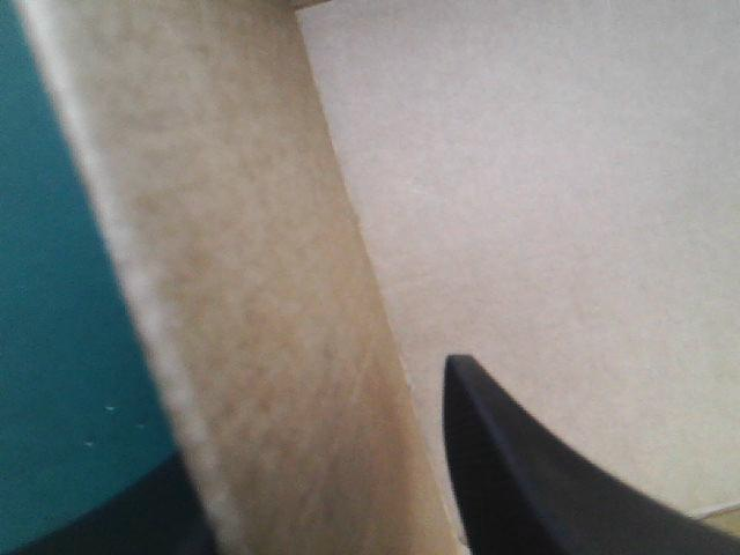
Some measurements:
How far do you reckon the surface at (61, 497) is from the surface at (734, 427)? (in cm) 20.2 cm
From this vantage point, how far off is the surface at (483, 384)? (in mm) 102 mm
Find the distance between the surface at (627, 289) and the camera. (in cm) 16.3 cm
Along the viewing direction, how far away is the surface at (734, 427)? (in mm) 171 mm
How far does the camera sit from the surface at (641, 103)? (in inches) 6.1 in
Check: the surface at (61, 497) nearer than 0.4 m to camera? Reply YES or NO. YES
